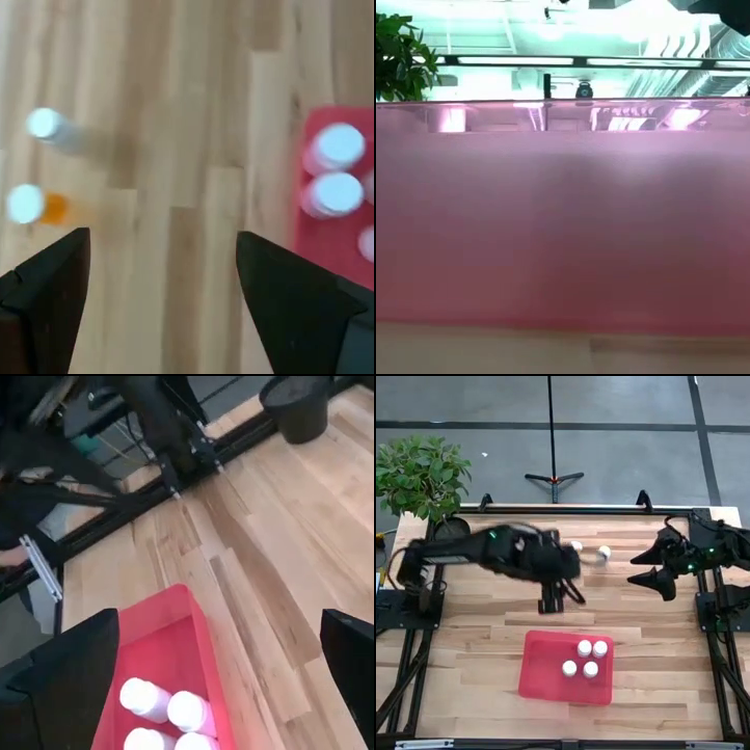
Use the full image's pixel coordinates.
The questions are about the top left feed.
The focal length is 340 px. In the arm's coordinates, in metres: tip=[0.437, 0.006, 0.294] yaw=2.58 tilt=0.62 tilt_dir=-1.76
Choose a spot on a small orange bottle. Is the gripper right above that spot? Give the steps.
Small orange bottle: at (42, 208)
Spot straight below the gripper: (212, 261)
Gap right in the image ≈ -0.178 m
Gap up in the image ≈ 0.057 m
Image right, in the arm's axes = (cos(yaw), sin(yaw)) = (cos(2.58), sin(2.58)) = (-0.846, 0.533)
Image up, in the arm's axes = (-sin(yaw), cos(yaw)) = (-0.533, -0.846)
Move = gap right · image right + gap up · image up = -0.178 · (-0.846, 0.533) + 0.057 · (-0.533, -0.846) = (0.120, -0.143) m
Target = tip + move = (0.437, 0.006) + (0.120, -0.143) = (0.557, -0.137) m
Length of the move = √(0.120² + (-0.143)²) = 0.187 m
Lined up (within 0.02 m)? 0.187 ≥ 0.02, so no
